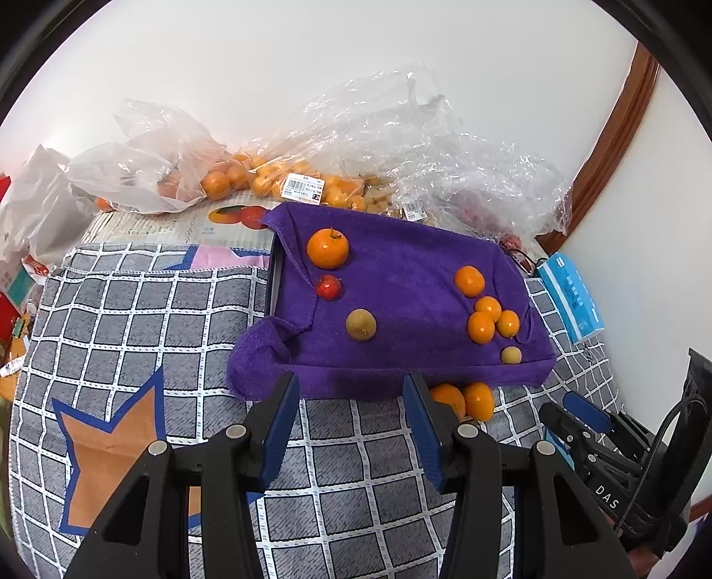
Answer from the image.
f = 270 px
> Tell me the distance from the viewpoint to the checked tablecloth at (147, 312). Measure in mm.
205mm.
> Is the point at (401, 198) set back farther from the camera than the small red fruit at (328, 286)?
Yes.
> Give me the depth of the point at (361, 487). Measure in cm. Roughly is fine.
17cm.
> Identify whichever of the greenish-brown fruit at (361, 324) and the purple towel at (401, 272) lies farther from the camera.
The purple towel.
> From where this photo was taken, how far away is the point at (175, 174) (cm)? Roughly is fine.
22cm.
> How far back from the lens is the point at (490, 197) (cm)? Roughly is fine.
33cm.
